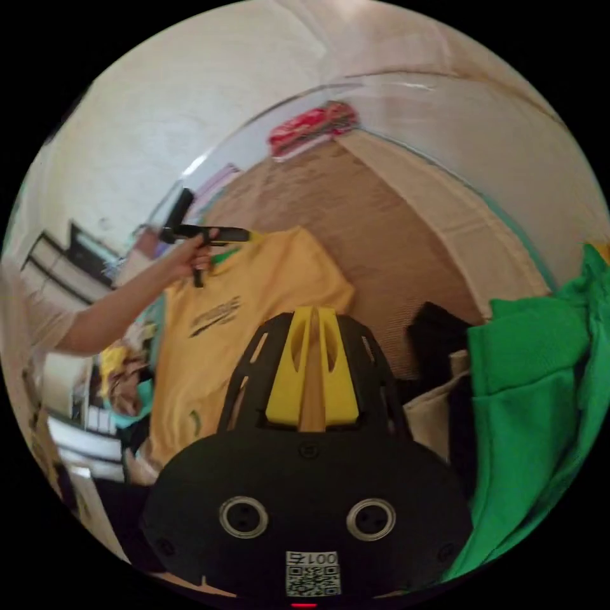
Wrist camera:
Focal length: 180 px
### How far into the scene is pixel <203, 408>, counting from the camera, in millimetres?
roughly 340 mm

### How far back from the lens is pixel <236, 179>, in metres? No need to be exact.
roughly 1.35 m

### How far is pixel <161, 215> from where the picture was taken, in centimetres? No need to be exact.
roughly 165 cm

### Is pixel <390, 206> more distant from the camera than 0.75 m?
no

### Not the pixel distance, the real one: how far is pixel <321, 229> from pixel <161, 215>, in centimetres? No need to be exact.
roughly 250 cm

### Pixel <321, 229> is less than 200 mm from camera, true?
no

